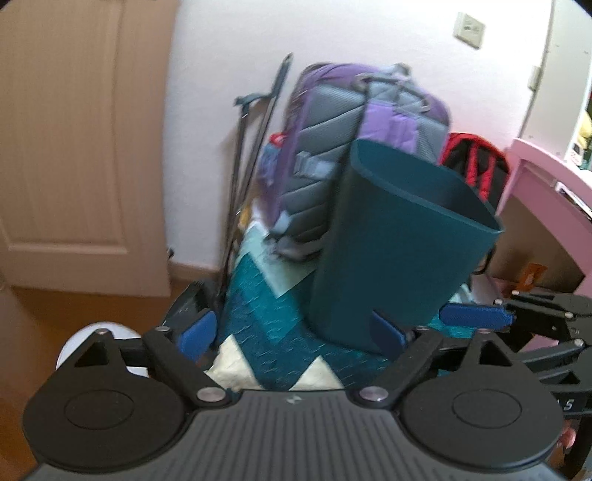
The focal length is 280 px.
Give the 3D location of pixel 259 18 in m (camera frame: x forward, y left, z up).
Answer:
(0.480, 0.075, 0.528)

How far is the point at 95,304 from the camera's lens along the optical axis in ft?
2.61

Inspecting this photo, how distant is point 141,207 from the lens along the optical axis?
0.67 m

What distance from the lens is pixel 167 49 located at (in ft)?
1.45

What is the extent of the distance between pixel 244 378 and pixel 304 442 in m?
0.38

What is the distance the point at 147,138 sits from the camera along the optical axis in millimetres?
561

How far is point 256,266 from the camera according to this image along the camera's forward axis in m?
0.57

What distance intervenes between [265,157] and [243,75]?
8.81 inches

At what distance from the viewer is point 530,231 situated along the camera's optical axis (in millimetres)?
792

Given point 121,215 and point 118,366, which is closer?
point 118,366

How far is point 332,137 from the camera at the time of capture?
461 mm

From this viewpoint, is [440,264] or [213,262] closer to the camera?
[440,264]

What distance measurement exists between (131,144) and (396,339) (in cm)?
68.7

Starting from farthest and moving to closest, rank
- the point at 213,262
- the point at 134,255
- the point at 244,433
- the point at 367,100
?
the point at 213,262
the point at 134,255
the point at 367,100
the point at 244,433

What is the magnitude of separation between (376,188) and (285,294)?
12.04 inches

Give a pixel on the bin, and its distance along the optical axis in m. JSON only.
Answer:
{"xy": [400, 241], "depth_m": 0.298}

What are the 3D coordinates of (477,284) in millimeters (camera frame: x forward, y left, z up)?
(812, -656, -136)

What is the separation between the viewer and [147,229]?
0.72 m
